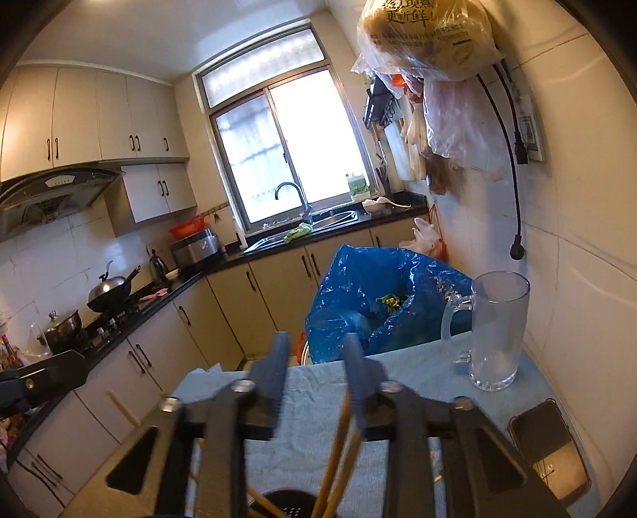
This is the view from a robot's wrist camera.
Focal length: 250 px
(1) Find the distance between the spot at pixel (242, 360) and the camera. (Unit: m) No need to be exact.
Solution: around 1.71 m
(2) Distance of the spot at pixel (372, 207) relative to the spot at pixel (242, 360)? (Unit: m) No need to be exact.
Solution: around 1.38 m
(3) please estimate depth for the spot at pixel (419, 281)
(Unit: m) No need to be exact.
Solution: around 0.50 m
